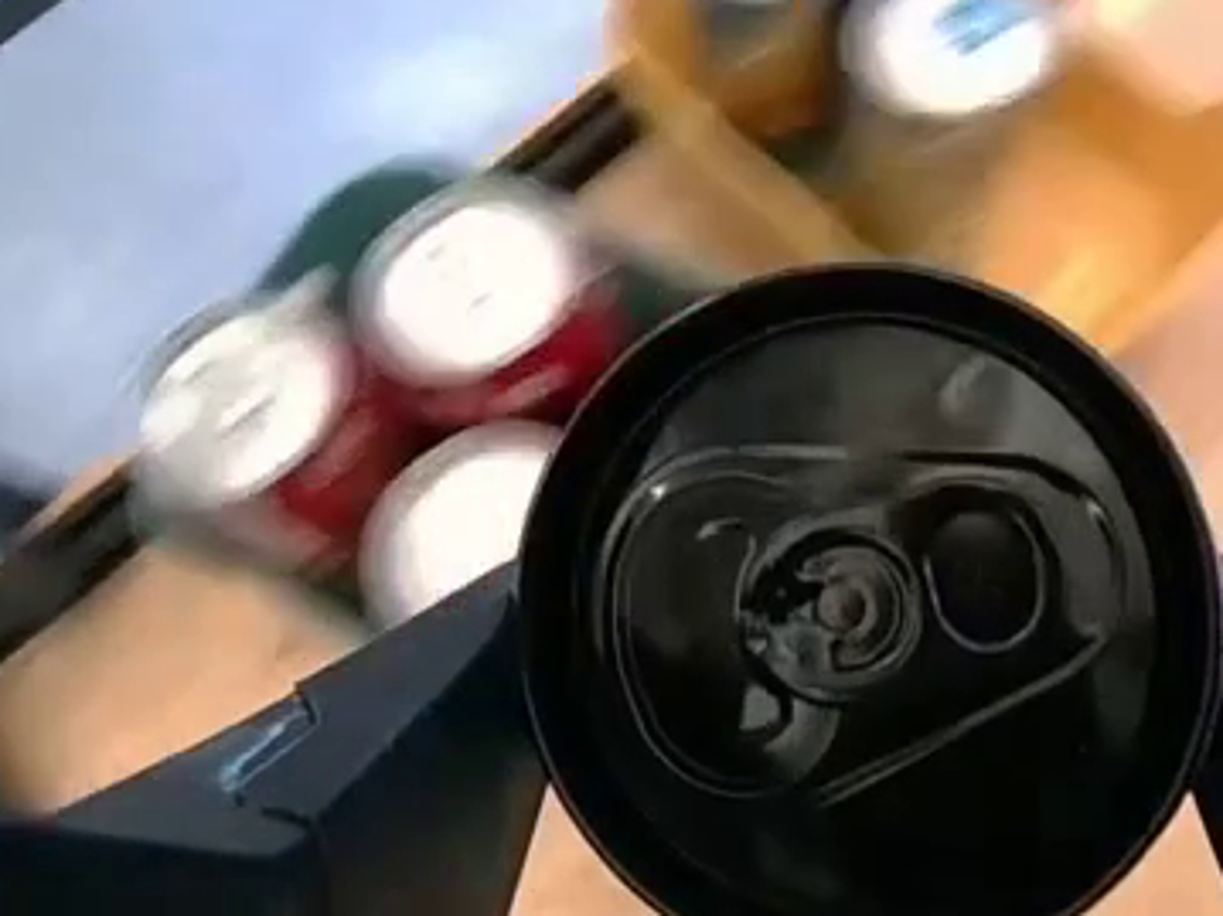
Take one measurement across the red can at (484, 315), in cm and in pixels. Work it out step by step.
Physical size ≈ 6.1 cm
Edge pixels: (392, 382), (584, 245)
Size in pixels = √((584 − 392)² + (382 − 245)²) = 236 px
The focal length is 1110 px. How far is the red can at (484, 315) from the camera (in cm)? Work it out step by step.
Depth = focal length × physical size / size in pixels = 1110 × 6.1 / 236 = 28.7 cm
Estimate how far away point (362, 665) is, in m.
0.08
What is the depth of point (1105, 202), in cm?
42.5
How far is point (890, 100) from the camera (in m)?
0.29
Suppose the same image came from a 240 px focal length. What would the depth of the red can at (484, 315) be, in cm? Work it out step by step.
Depth = focal length × physical size / size in pixels = 240 × 6.1 / 236 = 6.2 cm
